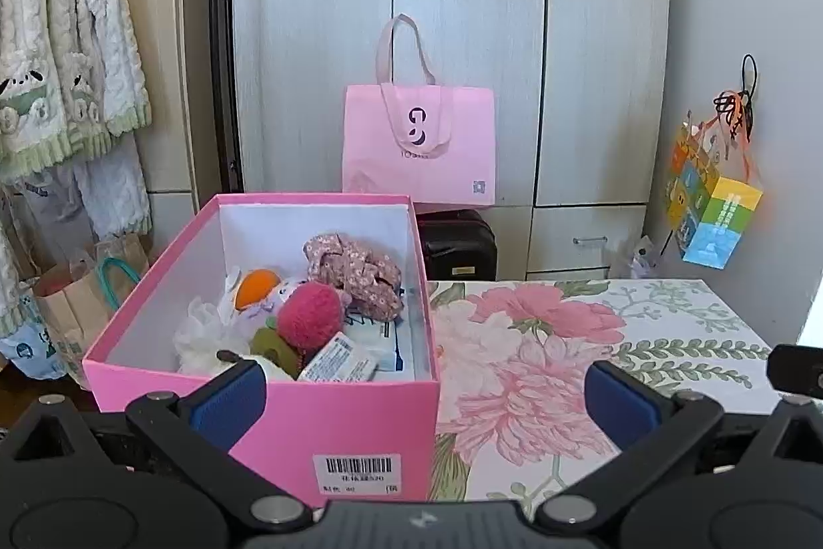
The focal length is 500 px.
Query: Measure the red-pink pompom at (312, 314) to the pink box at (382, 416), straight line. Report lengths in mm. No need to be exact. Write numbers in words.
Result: one hundred forty-seven millimetres
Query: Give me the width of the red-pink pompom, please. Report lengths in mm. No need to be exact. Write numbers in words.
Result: forty-six millimetres
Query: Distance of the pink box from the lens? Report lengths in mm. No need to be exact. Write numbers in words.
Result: two hundred fifty-two millimetres
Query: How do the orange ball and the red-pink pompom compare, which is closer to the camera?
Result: the red-pink pompom
